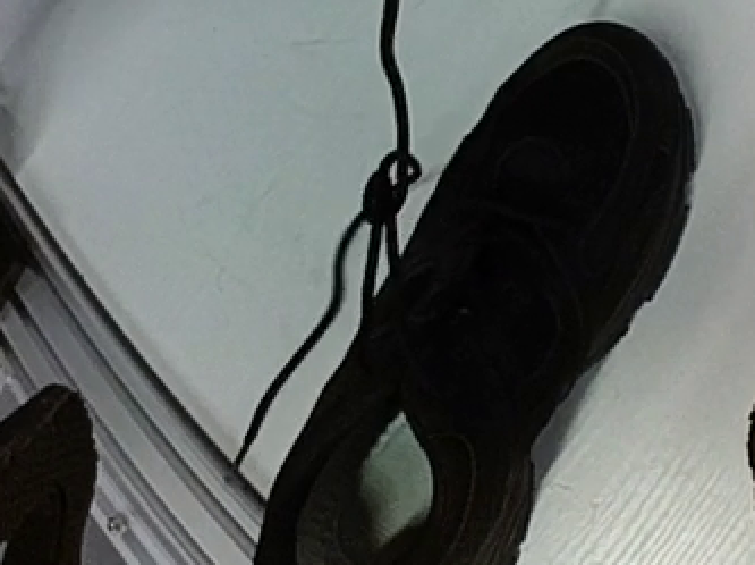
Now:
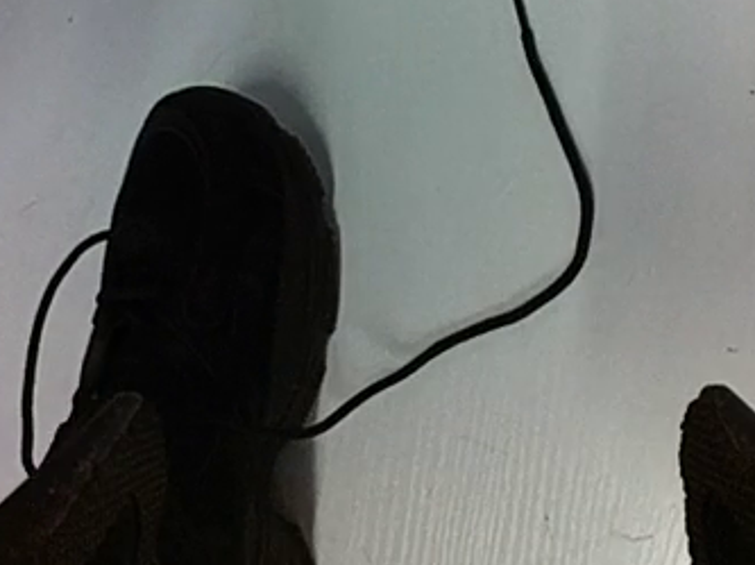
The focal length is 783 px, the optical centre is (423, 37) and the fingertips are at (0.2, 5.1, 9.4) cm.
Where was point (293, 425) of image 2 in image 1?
[577, 375]
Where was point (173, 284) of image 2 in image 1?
[571, 222]
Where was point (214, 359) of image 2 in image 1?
[583, 307]
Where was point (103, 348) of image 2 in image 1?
[467, 258]
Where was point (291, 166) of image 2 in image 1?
[683, 136]
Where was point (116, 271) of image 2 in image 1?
[496, 183]
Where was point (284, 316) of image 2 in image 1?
[637, 277]
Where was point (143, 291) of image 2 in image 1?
[533, 216]
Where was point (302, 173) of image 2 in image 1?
[687, 145]
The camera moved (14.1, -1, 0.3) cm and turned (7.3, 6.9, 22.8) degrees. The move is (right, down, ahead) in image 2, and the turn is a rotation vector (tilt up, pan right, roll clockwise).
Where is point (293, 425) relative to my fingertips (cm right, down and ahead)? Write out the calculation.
Same point in image 1: (577, 375)
Lens distortion: too large to triangulate
Depth ≈ 29.2 cm
Right of the camera ≈ -5.3 cm
Down from the camera ≈ 15.9 cm
Offset = (right, down, depth) - fingertips = (-5.3, 15.9, 29.2) - (0.2, 5.1, 9.4) = (-5.5, 10.8, 19.8) cm
Would closing now pinch that exact spot? no
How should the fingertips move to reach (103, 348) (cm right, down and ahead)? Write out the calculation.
Same point in image 1: (467, 258)
Lens distortion: too large to triangulate
Depth ≈ 26.3 cm
Right of the camera ≈ -12.1 cm
Down from the camera ≈ 11.7 cm
Offset = (right, down, depth) - fingertips = (-12.1, 11.7, 26.3) - (0.2, 5.1, 9.4) = (-12.3, 6.6, 16.9) cm
Would closing now pinch that exact spot? no
